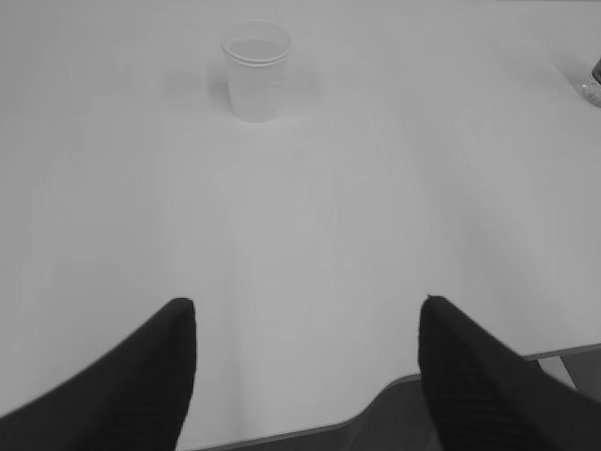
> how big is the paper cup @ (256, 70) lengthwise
4.2 inches
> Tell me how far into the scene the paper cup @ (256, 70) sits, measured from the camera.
18.7 inches
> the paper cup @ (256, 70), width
2.4 inches
